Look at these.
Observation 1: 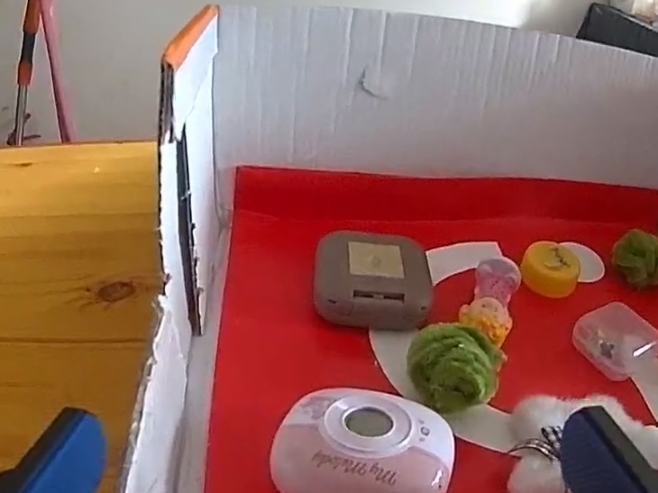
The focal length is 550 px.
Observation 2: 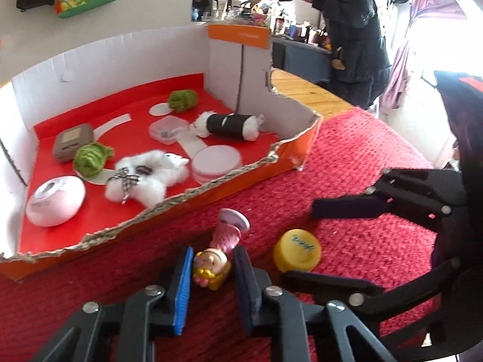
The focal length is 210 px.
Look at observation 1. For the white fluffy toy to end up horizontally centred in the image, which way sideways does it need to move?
Left

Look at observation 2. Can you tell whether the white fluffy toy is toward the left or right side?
Left

